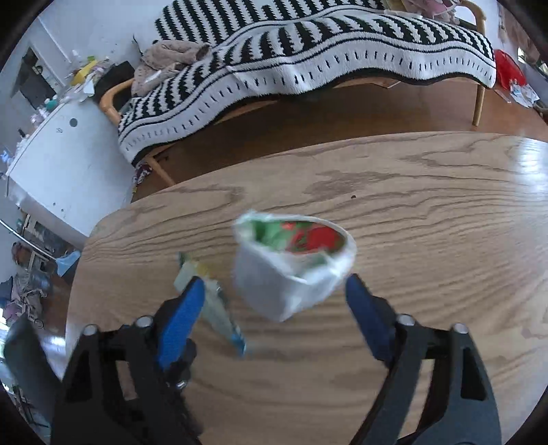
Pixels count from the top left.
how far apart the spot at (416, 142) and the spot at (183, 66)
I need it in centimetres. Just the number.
90.2
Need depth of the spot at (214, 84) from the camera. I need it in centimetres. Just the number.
52.9
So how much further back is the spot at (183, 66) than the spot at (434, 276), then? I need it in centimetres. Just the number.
51.4
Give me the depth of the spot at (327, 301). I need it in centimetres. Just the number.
13.1
